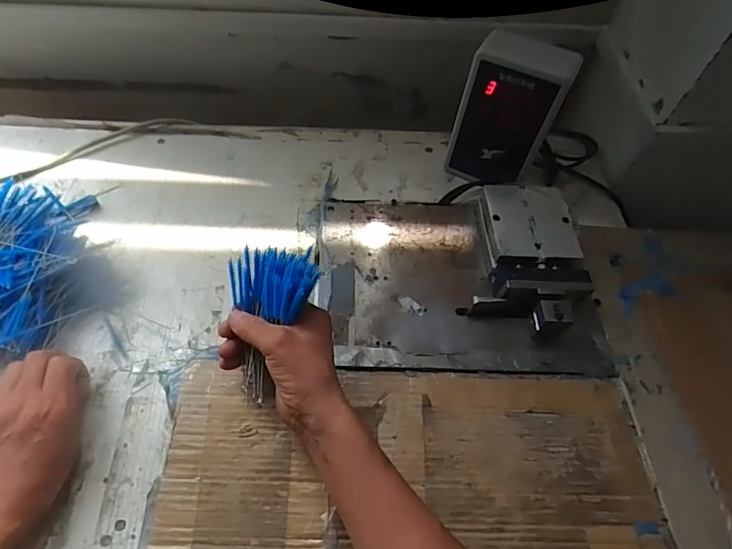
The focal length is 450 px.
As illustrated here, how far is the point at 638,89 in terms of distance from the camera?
0.62 m

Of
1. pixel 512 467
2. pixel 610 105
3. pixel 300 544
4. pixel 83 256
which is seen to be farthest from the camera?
pixel 610 105

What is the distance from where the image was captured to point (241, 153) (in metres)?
0.64

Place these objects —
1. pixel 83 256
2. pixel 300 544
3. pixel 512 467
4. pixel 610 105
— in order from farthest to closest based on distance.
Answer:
pixel 610 105 > pixel 83 256 > pixel 512 467 > pixel 300 544

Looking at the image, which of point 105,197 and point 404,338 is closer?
point 404,338

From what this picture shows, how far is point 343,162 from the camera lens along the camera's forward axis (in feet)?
2.13

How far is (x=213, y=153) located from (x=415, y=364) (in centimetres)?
41.8

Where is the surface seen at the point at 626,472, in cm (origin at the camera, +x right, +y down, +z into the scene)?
(24.4, 18.7, 44.2)

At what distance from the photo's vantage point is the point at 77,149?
615 mm

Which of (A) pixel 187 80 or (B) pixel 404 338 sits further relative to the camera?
(A) pixel 187 80

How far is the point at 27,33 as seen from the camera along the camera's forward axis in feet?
2.12

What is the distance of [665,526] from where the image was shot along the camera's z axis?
41.7cm

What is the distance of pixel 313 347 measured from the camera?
1.230 feet

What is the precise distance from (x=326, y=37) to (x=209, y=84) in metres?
0.21

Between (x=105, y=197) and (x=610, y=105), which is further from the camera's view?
(x=610, y=105)

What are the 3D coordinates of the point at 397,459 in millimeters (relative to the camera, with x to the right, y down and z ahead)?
(28, 174, 426)

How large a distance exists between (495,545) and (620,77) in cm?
62.1

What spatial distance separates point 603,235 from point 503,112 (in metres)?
0.21

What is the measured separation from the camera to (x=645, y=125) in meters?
0.59

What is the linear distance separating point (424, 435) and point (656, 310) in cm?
33.7

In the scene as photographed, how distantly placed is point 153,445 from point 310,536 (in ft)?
0.55

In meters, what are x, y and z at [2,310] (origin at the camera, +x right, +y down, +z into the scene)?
(-0.349, 0.035, 0.410)

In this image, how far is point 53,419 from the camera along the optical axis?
35.9cm
